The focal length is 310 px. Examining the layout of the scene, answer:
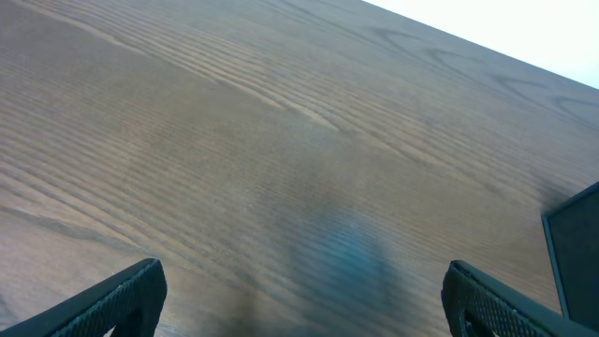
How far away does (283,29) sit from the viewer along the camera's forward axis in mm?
417

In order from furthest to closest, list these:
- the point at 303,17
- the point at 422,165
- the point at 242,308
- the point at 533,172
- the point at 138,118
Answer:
the point at 303,17 > the point at 533,172 > the point at 422,165 > the point at 138,118 > the point at 242,308

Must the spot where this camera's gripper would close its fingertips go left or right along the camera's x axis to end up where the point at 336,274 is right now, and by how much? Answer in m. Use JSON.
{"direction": "right", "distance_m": 0.026}

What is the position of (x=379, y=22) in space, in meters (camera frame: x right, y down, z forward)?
(0.127, -0.239, 0.495)

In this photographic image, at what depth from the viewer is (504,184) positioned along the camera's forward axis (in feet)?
1.04

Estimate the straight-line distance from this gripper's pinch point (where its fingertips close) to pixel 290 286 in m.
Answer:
0.12

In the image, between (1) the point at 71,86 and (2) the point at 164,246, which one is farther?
(1) the point at 71,86

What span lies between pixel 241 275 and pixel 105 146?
0.15 meters

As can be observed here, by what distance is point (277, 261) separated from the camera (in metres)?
0.22

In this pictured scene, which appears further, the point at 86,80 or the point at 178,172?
the point at 86,80

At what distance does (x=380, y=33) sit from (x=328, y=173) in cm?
30.7

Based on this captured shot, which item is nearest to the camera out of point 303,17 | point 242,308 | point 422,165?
point 242,308

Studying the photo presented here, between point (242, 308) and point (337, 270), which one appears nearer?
point (242, 308)

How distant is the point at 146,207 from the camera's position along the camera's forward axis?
22.1cm

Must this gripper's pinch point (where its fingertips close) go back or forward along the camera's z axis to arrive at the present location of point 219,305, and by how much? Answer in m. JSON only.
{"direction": "forward", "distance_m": 0.096}

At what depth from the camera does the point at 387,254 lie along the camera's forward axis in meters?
0.24

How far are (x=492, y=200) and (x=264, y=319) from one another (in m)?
0.25

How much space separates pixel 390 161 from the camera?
30.3 centimetres

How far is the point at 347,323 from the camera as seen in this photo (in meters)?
0.20

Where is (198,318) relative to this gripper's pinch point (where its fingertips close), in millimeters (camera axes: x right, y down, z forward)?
(-62, 58, 90)

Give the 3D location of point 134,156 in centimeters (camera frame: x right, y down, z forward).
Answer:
(-13.5, -1.0, 24.4)

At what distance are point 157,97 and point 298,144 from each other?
14.2cm

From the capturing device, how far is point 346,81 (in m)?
0.37

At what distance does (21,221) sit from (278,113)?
0.21 m

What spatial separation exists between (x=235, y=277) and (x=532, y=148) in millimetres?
379

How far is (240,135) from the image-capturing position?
11.10 inches

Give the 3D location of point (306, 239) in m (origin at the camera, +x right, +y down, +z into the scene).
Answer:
(0.003, 0.053, 0.232)
